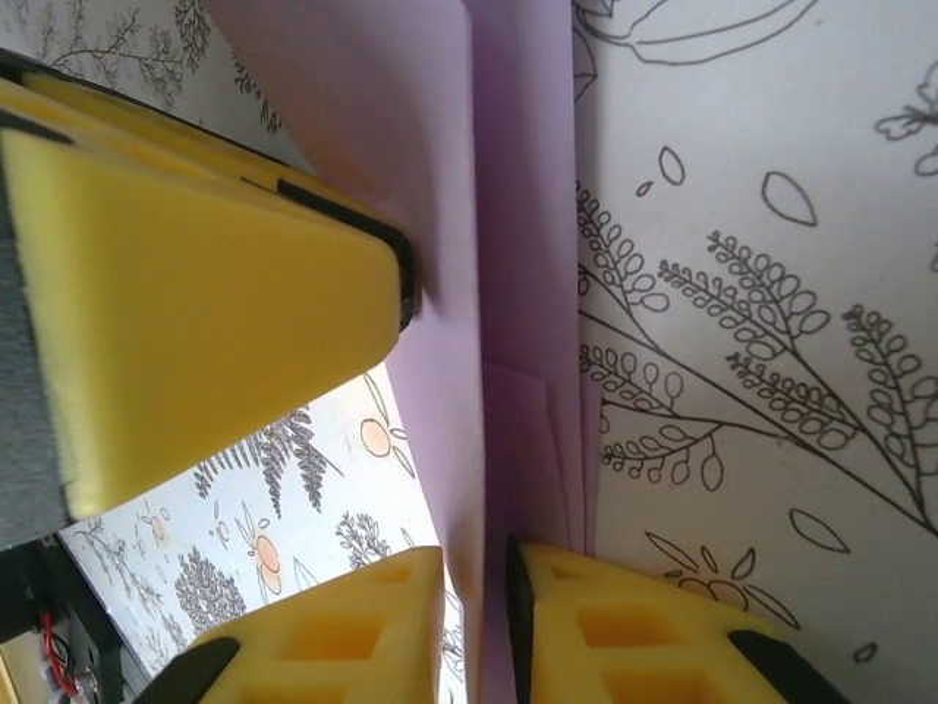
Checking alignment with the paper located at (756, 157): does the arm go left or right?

right

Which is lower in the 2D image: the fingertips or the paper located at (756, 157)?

the fingertips

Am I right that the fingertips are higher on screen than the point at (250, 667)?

yes

